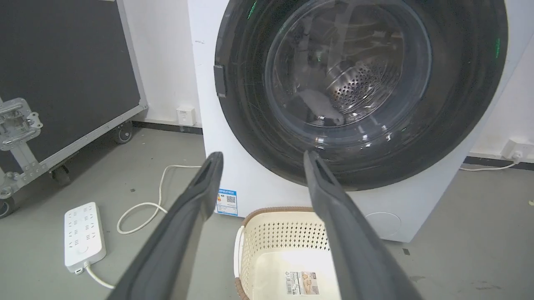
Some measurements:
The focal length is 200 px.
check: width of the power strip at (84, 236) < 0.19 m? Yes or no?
yes

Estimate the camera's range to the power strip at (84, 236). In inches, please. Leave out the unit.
23.4

